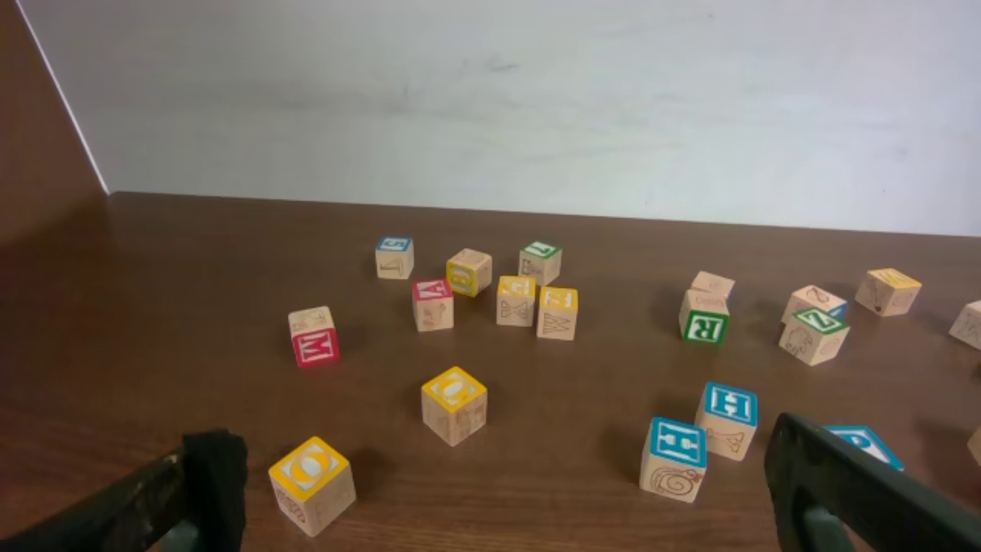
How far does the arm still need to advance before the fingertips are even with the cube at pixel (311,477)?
Approximately 11 cm.
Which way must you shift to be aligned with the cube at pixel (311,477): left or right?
Left.
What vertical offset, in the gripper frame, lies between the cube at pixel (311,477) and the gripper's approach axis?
Down: 13 cm.
